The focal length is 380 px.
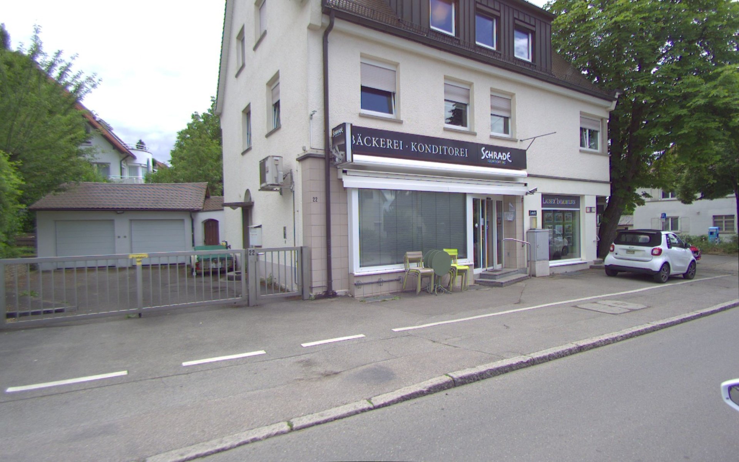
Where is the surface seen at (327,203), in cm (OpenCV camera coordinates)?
(-103, -68, 876)

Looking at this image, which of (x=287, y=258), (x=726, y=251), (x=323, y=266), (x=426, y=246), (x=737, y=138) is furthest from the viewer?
(x=726, y=251)

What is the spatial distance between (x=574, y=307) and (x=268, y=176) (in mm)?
7176

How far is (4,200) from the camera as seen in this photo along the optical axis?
7153 millimetres

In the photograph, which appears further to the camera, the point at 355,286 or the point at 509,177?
the point at 509,177

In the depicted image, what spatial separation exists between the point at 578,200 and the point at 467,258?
6713 millimetres

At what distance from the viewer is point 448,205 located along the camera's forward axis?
10.7 meters

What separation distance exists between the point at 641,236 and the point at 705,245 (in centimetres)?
2053

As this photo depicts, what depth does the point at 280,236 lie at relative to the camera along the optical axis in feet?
32.9

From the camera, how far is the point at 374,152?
945 centimetres

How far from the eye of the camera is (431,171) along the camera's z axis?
1042cm

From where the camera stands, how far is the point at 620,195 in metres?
17.8

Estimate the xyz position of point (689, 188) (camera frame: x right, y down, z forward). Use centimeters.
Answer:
(2505, -348, 2995)

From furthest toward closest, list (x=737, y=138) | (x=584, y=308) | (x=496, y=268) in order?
(x=737, y=138) → (x=496, y=268) → (x=584, y=308)

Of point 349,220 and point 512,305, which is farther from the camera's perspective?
point 349,220

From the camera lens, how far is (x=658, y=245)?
37.5ft

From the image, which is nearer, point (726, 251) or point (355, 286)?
point (355, 286)

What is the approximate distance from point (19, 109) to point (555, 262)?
696 inches

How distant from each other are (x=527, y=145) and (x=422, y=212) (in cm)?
515

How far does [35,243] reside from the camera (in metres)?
19.0

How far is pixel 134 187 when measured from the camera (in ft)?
60.9

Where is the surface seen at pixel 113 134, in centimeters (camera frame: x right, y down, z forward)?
(-2079, -769, 3047)

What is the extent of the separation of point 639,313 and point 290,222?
24.7ft
